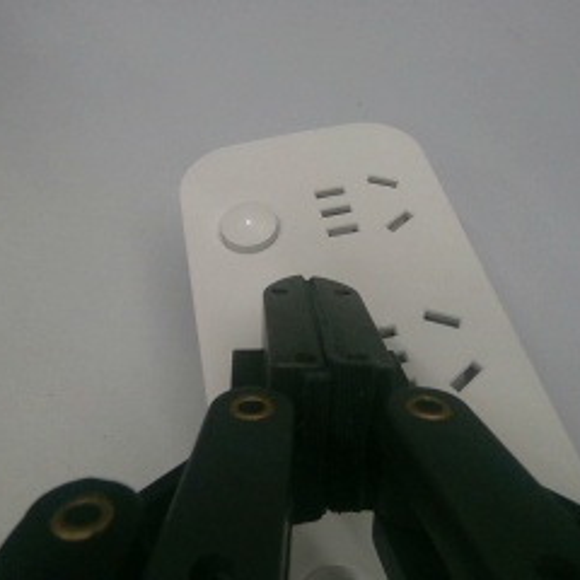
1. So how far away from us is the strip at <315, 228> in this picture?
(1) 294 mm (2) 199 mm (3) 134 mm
3
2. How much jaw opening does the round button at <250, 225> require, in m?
0.014 m
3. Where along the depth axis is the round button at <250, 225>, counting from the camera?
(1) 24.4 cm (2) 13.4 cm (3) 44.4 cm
2
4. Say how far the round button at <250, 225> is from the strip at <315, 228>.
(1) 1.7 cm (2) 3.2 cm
1
